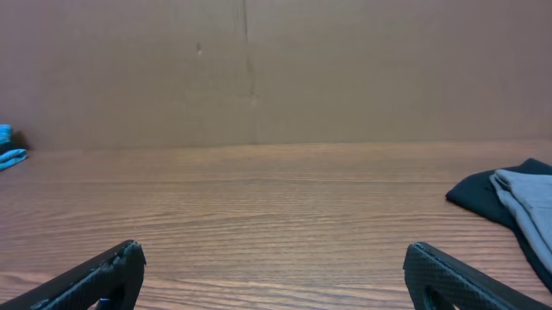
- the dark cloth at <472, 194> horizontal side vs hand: right
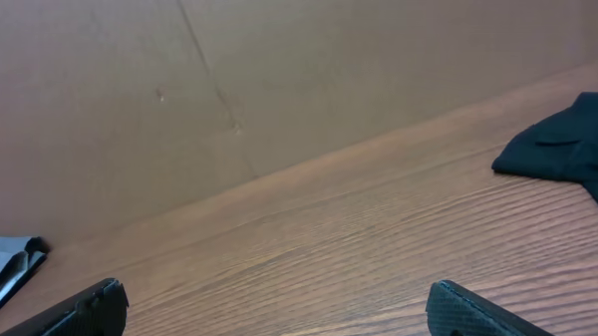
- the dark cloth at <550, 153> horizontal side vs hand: right
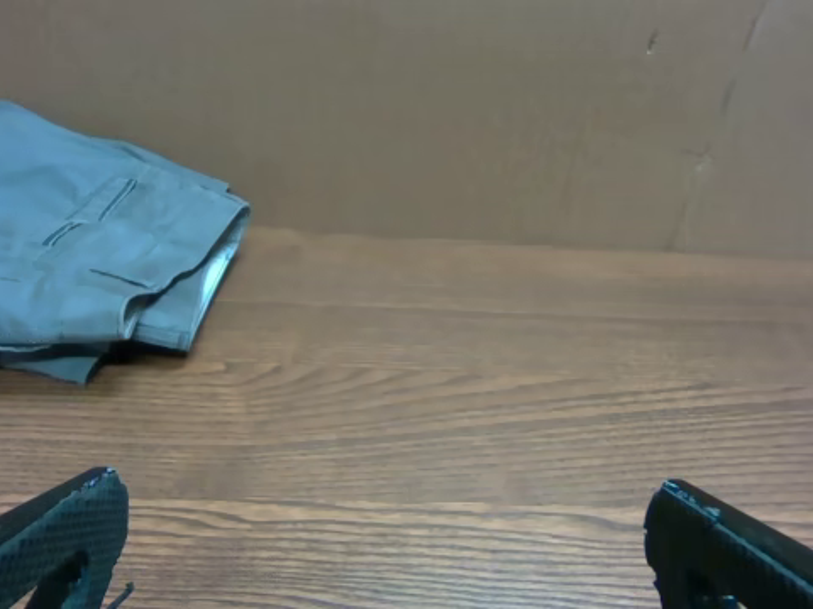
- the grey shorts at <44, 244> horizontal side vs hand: left
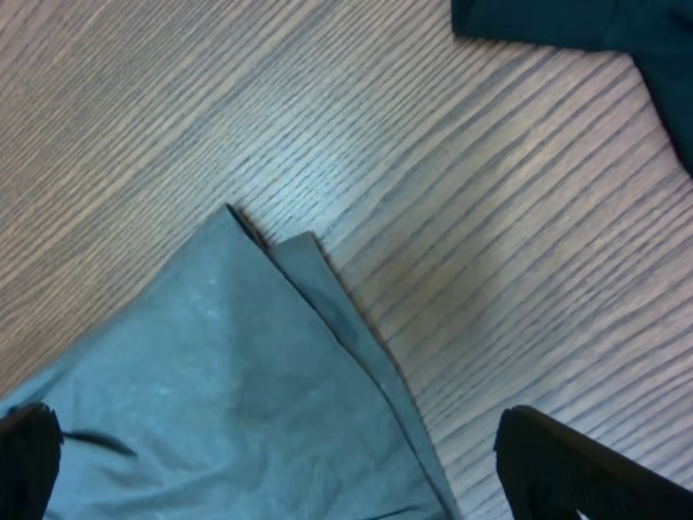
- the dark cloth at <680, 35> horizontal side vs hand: right
